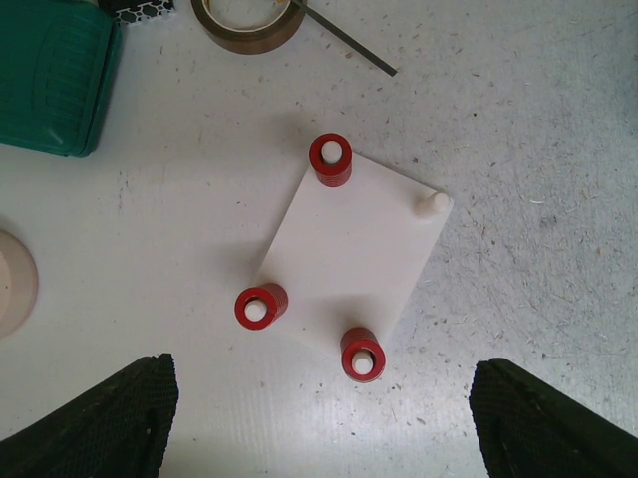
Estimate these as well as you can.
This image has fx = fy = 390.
- what correction lines the end effector up with the green case at 50,81? horizontal and vertical
- Left by 22 cm and up by 6 cm
- Can you confirm the jaws are lined up with the tape roll at 250,20 to within 5 cm? (yes/no)
- No
- how far left-right is the white plate at 354,250 relative to the hand
- Right by 2 cm
- In gripper-forward terms, how far away is the tape roll at 250,20 from the tips?
- About 32 cm
- If we only count the gripper's forward direction, how far is the green case at 50,81 from the fingertips?
- About 25 cm
- Quick check: fingertips to the white plate at 354,250, along the approach axis, how far?
- About 21 cm
